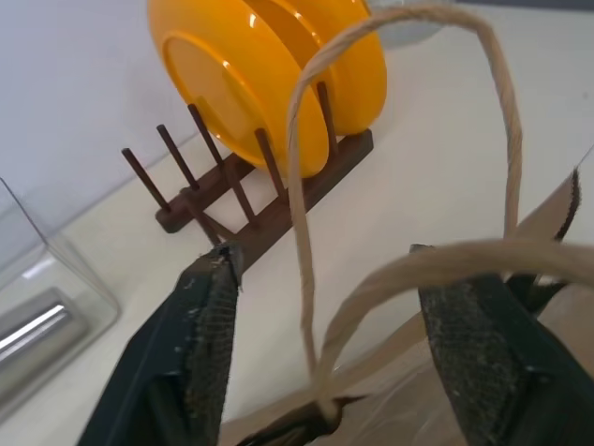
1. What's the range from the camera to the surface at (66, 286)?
Approximately 34.9 cm.
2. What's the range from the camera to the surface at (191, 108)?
Approximately 33.3 cm.
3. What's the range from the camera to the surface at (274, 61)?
Approximately 22.9 cm.
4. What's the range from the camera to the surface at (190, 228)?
Approximately 36.7 cm.
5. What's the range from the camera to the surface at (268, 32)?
Approximately 22.0 cm.
